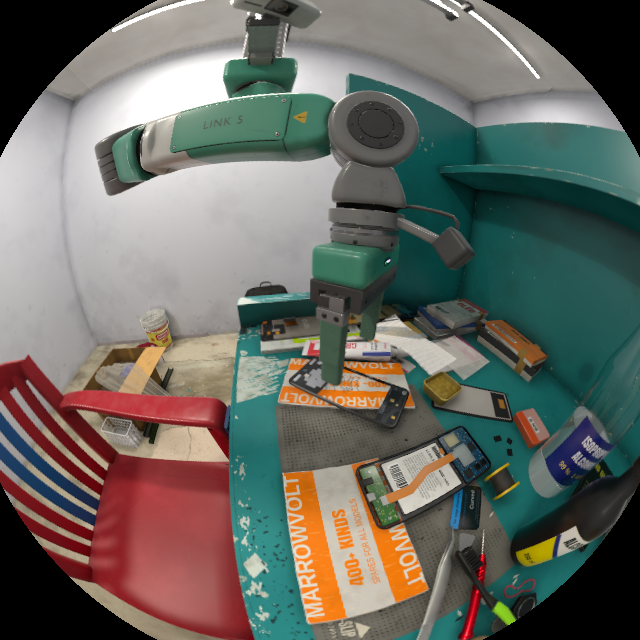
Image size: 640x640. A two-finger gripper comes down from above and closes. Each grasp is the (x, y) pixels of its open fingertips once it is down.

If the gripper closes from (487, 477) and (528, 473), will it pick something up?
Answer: No

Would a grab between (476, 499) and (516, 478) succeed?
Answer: Yes

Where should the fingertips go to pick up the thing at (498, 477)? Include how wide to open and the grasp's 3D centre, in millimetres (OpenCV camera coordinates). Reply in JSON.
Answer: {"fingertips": [[484, 466], [506, 505]], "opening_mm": 58, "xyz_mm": [187, 176, 125]}

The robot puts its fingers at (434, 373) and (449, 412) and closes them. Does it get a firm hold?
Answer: No

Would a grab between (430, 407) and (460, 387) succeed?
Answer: Yes

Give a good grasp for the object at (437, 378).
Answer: [[419, 400], [466, 391]]

